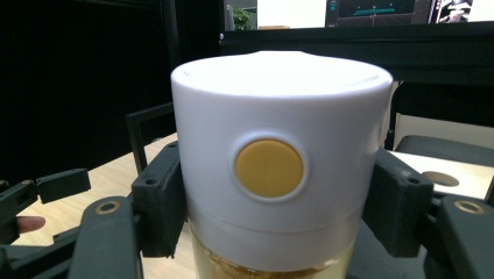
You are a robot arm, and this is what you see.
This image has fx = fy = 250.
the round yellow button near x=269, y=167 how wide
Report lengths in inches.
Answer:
~0.6 in
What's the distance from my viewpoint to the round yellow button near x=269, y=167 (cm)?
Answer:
~5.3 cm
